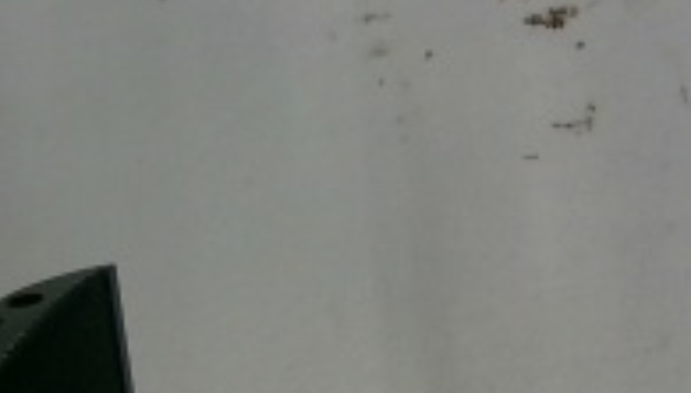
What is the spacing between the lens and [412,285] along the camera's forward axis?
0.235 m

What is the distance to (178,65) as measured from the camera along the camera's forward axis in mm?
244

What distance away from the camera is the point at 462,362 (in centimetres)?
23.2

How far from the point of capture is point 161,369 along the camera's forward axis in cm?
23.9

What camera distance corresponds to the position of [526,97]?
236 mm

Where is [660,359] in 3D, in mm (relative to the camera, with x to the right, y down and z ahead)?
(97, 50, 227)

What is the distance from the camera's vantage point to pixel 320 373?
0.771 feet

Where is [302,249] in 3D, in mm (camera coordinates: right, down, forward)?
(-12, 17, 238)

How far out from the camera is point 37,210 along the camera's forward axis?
0.245 metres

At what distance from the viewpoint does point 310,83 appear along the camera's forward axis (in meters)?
0.241

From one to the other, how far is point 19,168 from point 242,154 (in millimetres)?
69

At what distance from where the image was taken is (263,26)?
243 mm

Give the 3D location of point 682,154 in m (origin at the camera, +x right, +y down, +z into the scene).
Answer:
(0.104, -0.013, 0.231)

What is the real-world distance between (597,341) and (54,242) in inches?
6.67

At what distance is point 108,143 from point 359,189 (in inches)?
3.09

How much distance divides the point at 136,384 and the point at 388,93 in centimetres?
11.8

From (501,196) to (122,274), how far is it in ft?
0.390

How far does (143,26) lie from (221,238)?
0.070m
